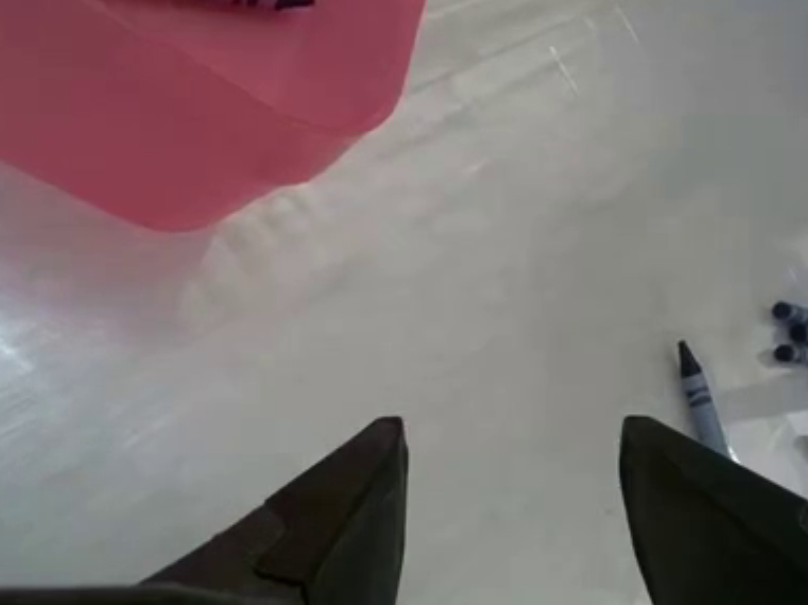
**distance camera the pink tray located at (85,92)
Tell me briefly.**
11.3 cm, roughly.

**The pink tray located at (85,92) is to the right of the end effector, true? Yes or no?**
no

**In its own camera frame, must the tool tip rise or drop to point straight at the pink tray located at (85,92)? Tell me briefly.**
Looks like up.

